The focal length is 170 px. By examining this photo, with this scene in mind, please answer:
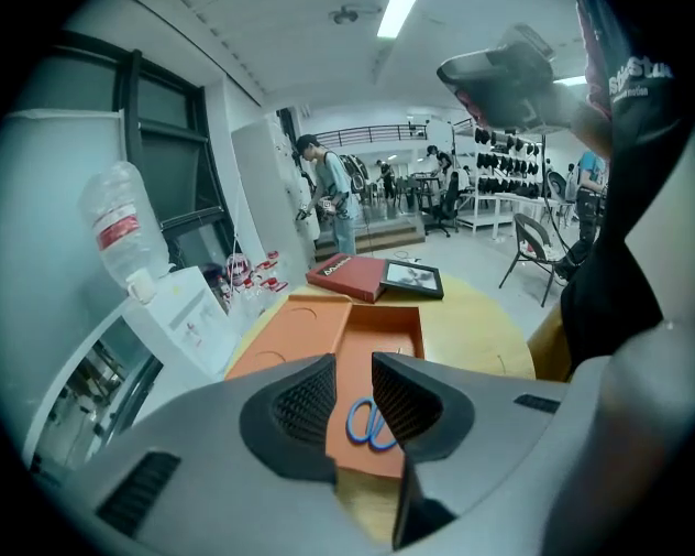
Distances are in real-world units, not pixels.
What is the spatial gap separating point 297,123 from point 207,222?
6.458 m

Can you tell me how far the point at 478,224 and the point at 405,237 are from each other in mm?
1442

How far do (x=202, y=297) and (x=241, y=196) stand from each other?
4.316ft

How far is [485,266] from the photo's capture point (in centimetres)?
163.8

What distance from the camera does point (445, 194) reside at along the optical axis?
219.3 centimetres

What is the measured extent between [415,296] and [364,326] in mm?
148

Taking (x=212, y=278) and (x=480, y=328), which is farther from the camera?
(x=212, y=278)

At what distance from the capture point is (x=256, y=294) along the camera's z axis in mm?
1111

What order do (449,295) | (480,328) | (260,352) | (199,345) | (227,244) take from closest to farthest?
(260,352)
(480,328)
(449,295)
(199,345)
(227,244)

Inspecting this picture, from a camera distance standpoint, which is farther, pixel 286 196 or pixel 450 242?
pixel 450 242

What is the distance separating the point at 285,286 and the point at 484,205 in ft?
15.379

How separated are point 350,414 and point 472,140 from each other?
12.717 feet

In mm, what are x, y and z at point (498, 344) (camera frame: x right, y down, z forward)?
(259, 115, 217)

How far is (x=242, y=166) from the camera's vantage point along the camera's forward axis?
4.230ft

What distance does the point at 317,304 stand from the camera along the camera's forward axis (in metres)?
0.308

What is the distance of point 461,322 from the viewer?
0.281m

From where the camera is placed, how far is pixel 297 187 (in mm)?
1908

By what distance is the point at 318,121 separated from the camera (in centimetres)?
489.1

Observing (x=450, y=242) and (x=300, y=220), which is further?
(x=450, y=242)

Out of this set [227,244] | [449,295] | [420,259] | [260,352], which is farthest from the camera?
[420,259]

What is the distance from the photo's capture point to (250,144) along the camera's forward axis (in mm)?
1197

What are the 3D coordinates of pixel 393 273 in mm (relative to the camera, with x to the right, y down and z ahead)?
(114, -11, 408)

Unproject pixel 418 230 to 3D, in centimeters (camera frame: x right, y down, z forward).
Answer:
(118.1, -78.8, 259.0)
